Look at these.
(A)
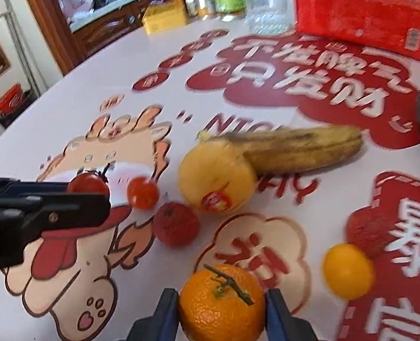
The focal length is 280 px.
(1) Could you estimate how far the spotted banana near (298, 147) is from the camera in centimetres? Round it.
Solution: 20 centimeters
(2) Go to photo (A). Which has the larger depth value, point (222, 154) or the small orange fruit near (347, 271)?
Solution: point (222, 154)
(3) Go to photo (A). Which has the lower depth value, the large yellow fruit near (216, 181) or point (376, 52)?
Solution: the large yellow fruit near (216, 181)
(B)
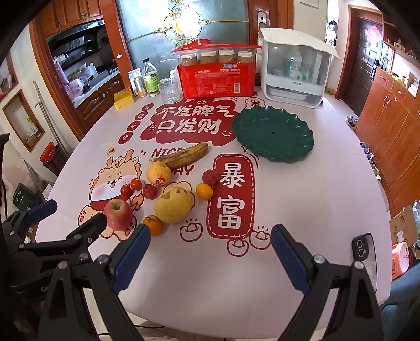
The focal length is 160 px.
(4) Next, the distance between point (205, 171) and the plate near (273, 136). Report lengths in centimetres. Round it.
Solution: 22 centimeters
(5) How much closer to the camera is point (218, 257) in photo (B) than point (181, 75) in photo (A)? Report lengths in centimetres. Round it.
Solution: 13 centimeters
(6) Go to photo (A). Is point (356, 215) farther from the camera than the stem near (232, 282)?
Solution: yes
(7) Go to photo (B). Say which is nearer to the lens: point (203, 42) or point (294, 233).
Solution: point (294, 233)
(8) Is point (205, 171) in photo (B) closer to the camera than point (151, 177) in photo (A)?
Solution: no
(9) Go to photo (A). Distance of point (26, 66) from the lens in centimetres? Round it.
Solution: 119 centimeters
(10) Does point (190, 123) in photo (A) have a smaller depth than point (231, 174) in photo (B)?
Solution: yes
